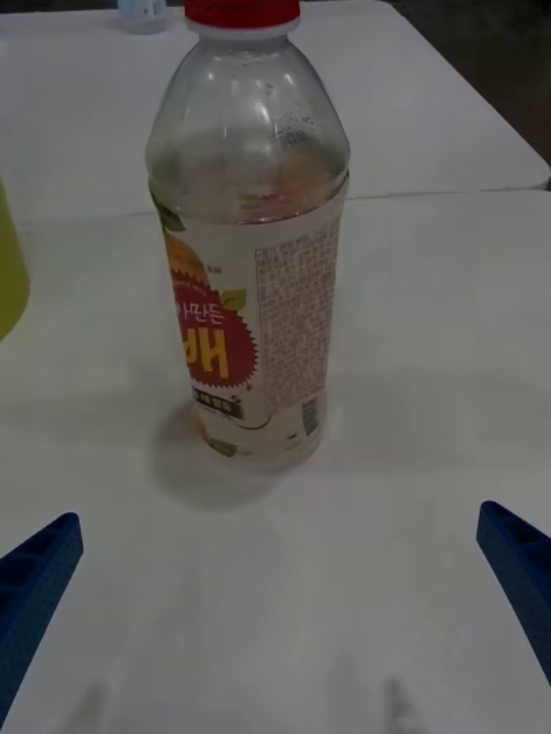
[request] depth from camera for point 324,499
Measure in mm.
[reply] 250 mm
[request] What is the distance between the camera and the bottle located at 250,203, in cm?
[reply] 15.8 cm
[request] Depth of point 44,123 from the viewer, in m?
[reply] 0.528 m
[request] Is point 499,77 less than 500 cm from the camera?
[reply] yes
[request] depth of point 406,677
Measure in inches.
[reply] 7.7 in
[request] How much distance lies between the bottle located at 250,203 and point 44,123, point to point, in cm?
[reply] 47.1 cm
